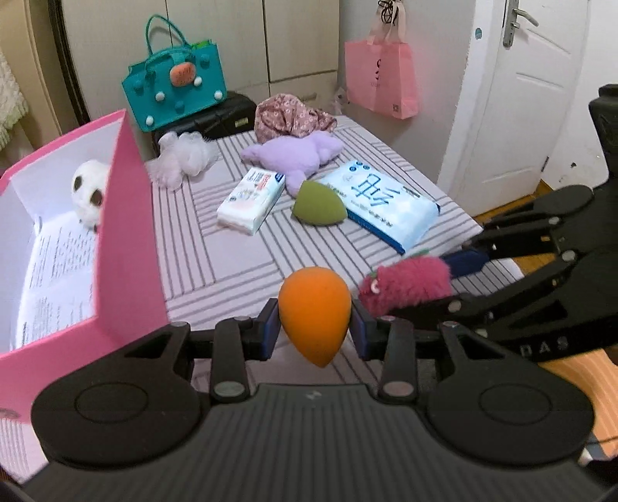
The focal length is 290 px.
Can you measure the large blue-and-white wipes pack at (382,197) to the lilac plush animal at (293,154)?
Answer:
0.108 meters
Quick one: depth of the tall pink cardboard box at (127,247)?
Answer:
0.163 meters
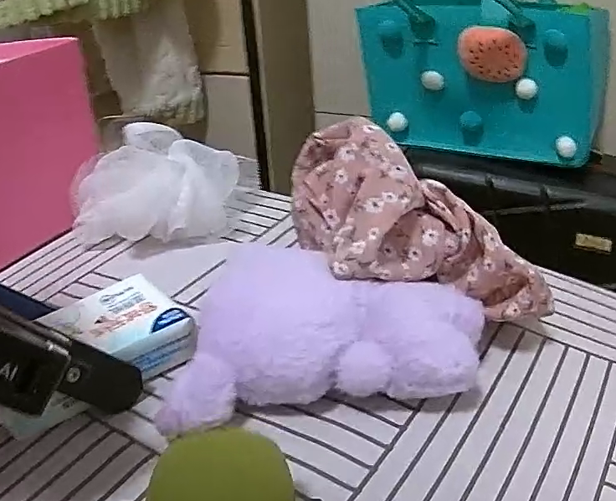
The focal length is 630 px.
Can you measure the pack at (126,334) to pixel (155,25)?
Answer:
1.066 meters
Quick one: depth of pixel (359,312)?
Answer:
0.203 meters
